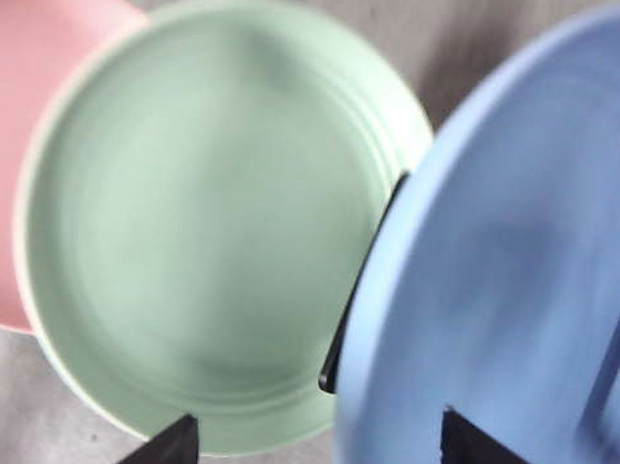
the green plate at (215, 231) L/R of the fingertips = left
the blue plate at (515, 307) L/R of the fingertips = right
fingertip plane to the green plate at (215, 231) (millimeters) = 150
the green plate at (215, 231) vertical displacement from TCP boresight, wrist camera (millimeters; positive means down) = -3
